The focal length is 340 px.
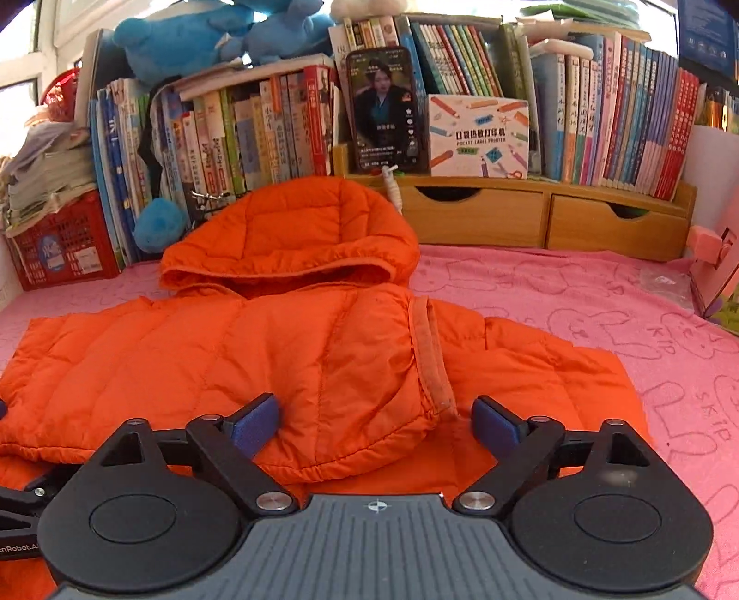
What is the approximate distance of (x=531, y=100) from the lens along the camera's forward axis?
329 millimetres

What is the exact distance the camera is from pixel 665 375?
20.1 cm

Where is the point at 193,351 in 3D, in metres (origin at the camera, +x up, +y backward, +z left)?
(-0.017, -0.160, 0.095)

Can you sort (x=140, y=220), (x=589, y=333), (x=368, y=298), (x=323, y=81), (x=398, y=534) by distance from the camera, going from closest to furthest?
(x=398, y=534)
(x=368, y=298)
(x=589, y=333)
(x=323, y=81)
(x=140, y=220)

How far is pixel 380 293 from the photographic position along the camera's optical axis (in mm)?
177

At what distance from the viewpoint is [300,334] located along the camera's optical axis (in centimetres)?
16.7

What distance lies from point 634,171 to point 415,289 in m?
0.359

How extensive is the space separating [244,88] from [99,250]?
32.2 cm

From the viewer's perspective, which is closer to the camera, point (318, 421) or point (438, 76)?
point (318, 421)

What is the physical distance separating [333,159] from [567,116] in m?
0.283

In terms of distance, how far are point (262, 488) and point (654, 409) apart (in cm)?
24.8

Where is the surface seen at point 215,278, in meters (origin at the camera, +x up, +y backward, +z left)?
(0.036, -0.285, 0.146)

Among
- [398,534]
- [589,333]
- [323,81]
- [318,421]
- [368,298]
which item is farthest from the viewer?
[323,81]

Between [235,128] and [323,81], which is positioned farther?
[235,128]

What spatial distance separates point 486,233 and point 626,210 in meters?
0.198

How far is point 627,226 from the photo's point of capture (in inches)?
13.37

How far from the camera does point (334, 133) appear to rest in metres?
0.355

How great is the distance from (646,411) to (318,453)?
0.215 m

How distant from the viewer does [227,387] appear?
0.144 meters

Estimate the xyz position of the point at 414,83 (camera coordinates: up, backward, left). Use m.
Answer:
(0.273, -0.333, -0.043)

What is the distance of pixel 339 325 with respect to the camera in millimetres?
169

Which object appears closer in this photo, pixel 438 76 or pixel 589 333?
pixel 589 333

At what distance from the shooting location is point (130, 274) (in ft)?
1.336
